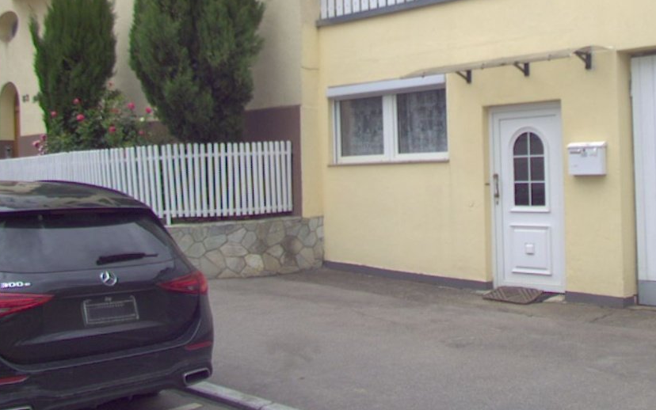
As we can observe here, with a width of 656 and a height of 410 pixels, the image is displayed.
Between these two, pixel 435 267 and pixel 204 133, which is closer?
pixel 435 267

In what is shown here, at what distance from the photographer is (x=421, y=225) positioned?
9.29m

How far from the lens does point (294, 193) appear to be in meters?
10.3

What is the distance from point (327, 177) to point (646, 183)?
13.8ft

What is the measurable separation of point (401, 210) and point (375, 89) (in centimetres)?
150

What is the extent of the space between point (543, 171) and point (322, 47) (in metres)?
3.63

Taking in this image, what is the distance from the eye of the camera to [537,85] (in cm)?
807

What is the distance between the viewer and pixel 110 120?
471 inches

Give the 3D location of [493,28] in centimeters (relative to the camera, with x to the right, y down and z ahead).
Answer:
(182, -188, 845)

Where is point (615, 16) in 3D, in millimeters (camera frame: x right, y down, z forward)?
(2801, -1780, 7420)

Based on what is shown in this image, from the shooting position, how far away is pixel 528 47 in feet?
26.6

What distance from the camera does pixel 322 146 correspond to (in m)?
10.4

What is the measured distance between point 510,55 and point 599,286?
99.2 inches

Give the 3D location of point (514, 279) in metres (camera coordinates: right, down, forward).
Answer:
(2.06, 0.79, 8.58)

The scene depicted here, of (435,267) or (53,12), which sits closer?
(435,267)

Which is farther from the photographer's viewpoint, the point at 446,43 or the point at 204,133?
the point at 204,133

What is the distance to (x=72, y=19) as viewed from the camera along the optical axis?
473 inches

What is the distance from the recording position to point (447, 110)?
8.97 metres

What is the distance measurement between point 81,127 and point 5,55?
18.9 feet

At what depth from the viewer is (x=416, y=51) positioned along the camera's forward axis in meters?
9.20

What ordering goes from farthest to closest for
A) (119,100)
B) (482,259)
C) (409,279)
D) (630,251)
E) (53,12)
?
(53,12)
(119,100)
(409,279)
(482,259)
(630,251)

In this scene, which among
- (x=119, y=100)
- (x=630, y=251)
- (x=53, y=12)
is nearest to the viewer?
(x=630, y=251)

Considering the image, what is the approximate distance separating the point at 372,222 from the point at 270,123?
1998 millimetres
